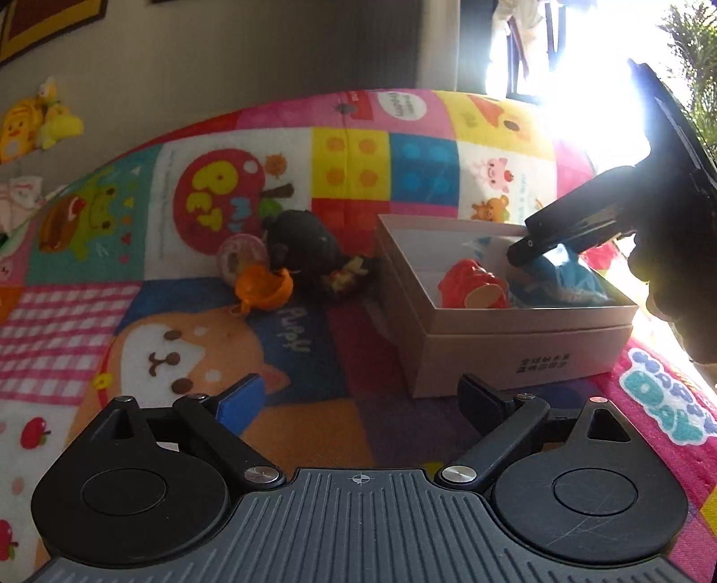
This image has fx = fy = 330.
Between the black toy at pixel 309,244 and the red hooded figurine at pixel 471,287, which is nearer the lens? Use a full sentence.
The nearer to the camera, of the red hooded figurine at pixel 471,287 and the black toy at pixel 309,244, is the red hooded figurine.

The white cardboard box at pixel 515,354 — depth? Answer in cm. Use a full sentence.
The range from the camera to the white cardboard box at pixel 515,354 is 20.1 cm.

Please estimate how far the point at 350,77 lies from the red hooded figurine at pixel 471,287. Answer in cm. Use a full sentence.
The point at 350,77 and the red hooded figurine at pixel 471,287 are 115.5 cm apart.

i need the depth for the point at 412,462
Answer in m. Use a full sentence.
The point at 412,462 lies at roughly 0.169 m from the camera.

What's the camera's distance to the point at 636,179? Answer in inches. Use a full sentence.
Seen from the camera, the point at 636,179 lies at a depth of 5.0 in.

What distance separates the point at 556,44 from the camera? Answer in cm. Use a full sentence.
In camera coordinates, the point at 556,44 has a depth of 174.6 cm.

